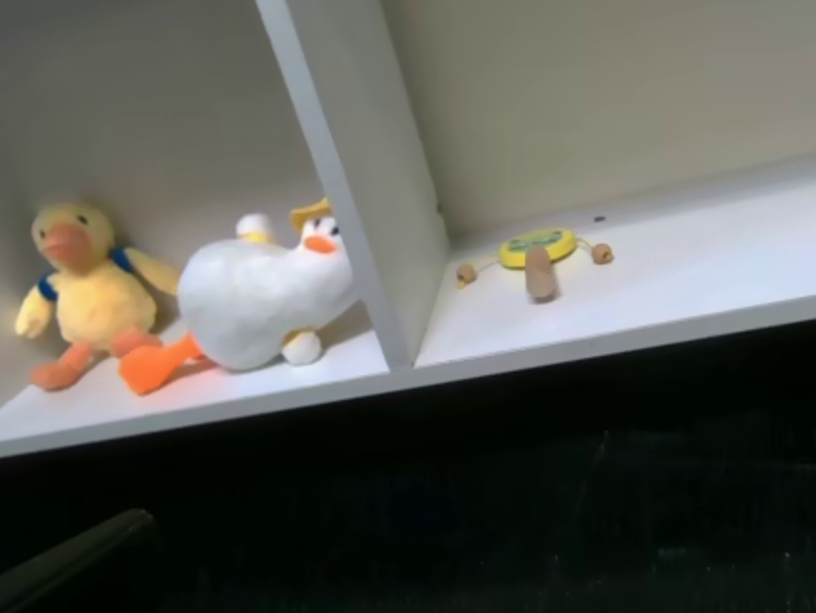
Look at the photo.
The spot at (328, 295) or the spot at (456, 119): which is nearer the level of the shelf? the spot at (328, 295)
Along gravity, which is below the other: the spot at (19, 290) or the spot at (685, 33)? the spot at (19, 290)
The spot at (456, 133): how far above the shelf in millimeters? 75mm
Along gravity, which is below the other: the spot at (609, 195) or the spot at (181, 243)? the spot at (609, 195)
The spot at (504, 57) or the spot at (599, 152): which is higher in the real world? the spot at (504, 57)
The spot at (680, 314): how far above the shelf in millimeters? 0mm
